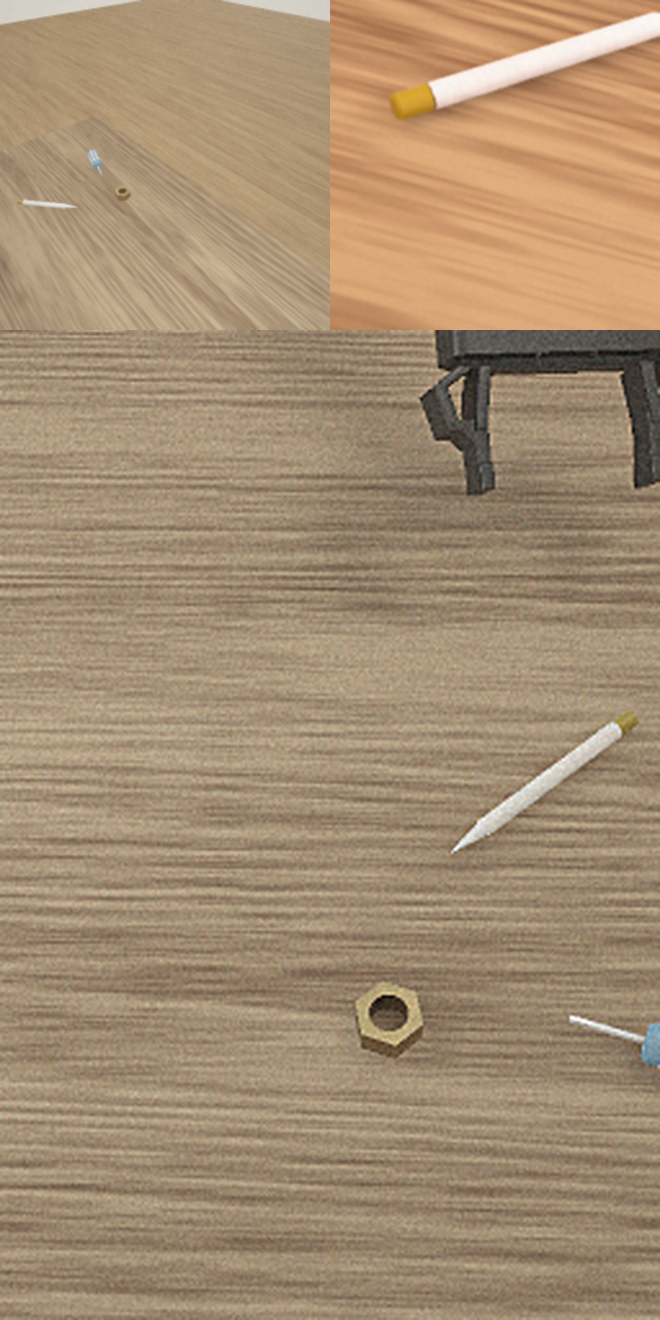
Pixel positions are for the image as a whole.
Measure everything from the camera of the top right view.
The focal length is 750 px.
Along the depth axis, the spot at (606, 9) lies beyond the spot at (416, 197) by 6.6 centimeters.
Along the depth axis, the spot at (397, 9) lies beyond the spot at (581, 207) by 4.3 centimeters.
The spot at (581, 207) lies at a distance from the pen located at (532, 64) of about 6.0 centimeters.
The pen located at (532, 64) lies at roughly 28.7 centimeters from the camera.
